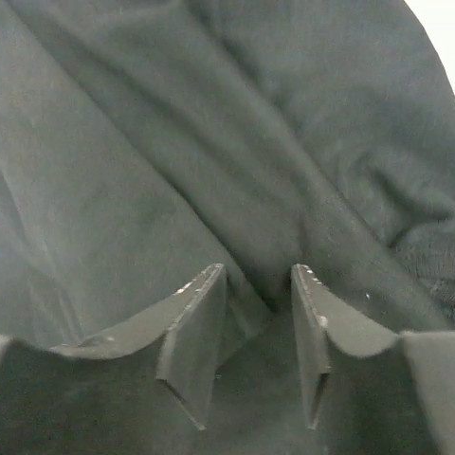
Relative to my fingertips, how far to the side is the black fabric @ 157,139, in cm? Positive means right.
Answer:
-4.2
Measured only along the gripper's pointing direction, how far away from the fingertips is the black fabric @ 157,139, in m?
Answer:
0.048
